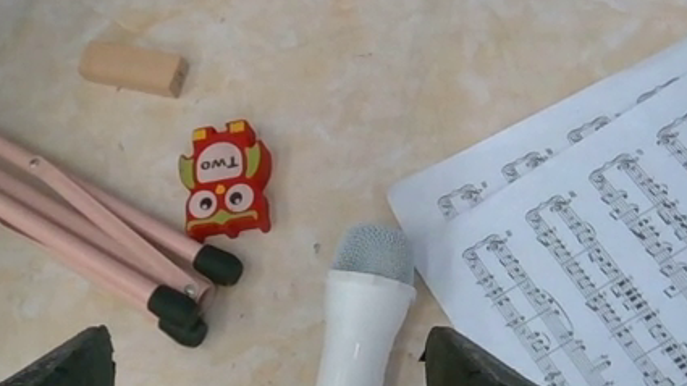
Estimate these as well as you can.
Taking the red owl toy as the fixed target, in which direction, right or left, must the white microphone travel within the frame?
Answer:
Left.
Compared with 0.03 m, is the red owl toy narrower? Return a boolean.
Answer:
False
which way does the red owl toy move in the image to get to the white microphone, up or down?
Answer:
Down.
